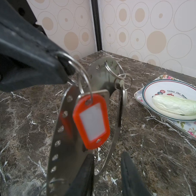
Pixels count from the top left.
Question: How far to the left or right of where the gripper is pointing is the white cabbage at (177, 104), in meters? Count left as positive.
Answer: -0.198

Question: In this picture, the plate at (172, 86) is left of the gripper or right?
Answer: right

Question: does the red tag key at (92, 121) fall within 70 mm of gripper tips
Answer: Yes

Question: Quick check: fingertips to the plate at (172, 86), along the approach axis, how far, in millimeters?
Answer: 338

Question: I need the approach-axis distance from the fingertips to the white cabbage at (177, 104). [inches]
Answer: 8.3

